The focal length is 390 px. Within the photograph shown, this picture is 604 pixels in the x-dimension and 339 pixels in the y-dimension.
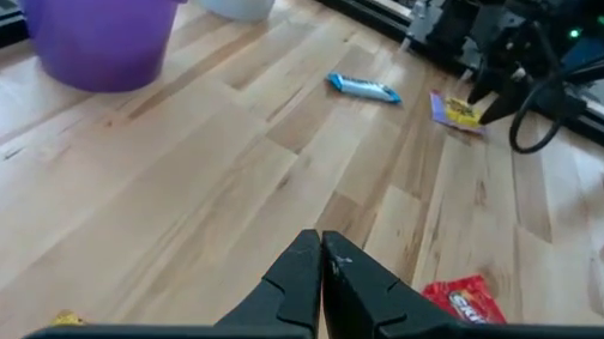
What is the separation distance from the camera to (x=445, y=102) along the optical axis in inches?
21.42

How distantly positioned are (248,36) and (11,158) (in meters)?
0.32

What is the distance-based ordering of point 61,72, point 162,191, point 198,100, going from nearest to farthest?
point 162,191
point 61,72
point 198,100

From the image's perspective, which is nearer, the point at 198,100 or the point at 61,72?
the point at 61,72

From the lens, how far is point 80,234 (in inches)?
9.54

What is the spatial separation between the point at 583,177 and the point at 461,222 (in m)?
0.27

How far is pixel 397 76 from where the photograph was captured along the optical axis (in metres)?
0.56

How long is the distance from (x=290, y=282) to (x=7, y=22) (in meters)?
0.40

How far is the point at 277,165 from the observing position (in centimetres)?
34.8

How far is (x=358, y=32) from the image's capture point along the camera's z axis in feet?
2.05

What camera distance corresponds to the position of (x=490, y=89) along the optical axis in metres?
0.52

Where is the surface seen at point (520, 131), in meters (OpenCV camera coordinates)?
(0.309, -0.054, 0.561)

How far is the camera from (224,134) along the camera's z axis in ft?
1.16

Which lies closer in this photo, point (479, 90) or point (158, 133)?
point (158, 133)

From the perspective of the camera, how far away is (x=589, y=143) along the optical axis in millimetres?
612

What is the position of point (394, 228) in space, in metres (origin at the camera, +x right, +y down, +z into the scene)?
(0.081, 0.051, 0.340)

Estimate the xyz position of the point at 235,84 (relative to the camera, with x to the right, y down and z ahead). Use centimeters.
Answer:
(-7.1, -9.0, 41.4)

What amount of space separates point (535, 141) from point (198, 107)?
18.12 inches

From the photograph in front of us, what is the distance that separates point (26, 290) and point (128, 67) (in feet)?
0.65

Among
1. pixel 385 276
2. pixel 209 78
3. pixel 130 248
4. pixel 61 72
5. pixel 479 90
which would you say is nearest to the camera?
pixel 385 276

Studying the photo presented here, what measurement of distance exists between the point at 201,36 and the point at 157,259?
30.5cm

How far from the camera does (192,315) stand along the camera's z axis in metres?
0.23

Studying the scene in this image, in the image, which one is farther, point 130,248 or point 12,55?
point 12,55
